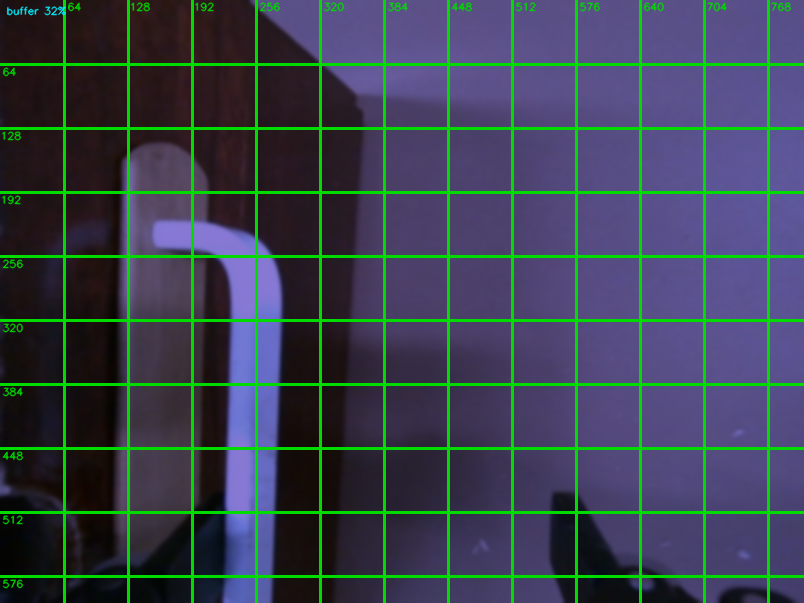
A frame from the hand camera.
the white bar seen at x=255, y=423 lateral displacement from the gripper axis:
3.5 cm left
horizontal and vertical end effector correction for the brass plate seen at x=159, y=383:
7.0 cm left, 4.4 cm up
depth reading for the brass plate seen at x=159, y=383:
15.8 cm
